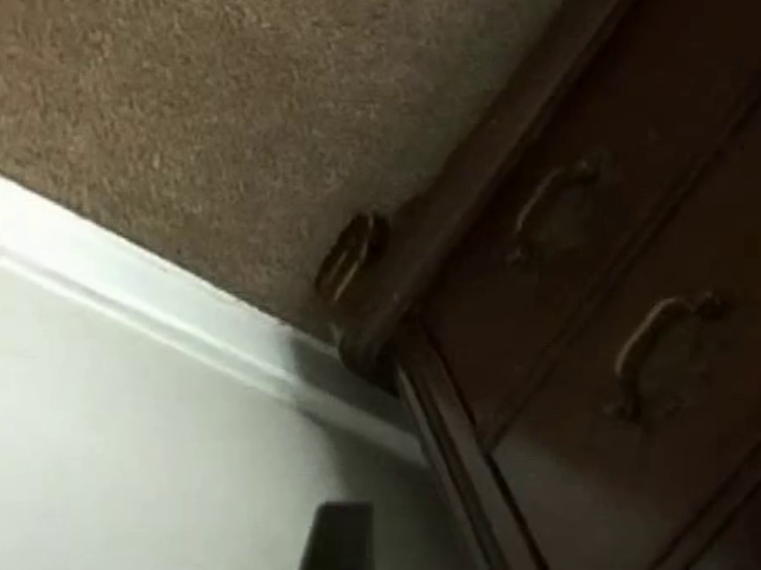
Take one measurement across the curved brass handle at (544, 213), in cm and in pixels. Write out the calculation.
Physical span ≈ 7.5 cm
Opposite edges: (509, 263), (584, 157)
Span in the image = √((584 - 509)² + (263 - 157)²) = 130 px
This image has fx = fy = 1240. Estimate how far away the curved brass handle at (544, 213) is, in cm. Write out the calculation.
Depth = focal length × physical span / span in the image = 1240 × 7.5 / 130 = 71.5 cm
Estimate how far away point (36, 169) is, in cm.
80.6
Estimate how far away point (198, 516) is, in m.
0.658
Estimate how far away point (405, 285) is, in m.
0.789
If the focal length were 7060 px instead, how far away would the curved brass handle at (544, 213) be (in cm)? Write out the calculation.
Depth = focal length × physical span / span in the image = 7060 × 7.5 / 130 = 407.3 cm
